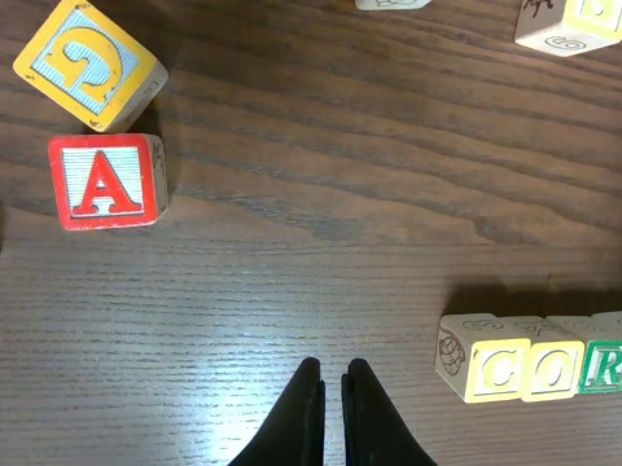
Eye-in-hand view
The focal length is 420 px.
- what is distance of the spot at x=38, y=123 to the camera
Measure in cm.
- Around 16 cm.
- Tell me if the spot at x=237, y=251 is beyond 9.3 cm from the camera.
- yep
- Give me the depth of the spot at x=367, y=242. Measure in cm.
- Maybe 19 cm.
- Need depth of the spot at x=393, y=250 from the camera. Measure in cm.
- 20 cm or so.
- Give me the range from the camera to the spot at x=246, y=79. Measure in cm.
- Close to 17 cm.
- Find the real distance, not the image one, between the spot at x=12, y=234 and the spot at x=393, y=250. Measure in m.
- My estimate is 0.16 m.
